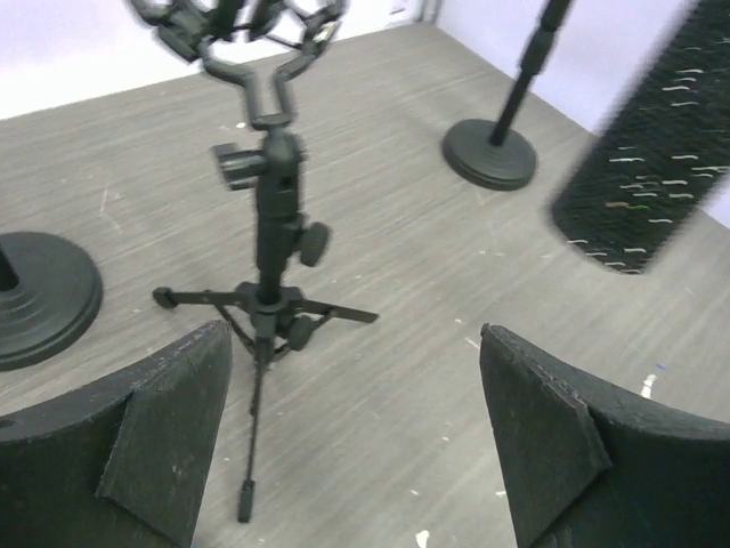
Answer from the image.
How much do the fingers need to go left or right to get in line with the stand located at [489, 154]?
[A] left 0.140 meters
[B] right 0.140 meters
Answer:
[B] right 0.140 meters
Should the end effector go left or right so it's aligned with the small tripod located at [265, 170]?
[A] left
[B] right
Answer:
[A] left
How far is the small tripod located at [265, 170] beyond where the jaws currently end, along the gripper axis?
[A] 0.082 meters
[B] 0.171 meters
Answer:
[A] 0.082 meters
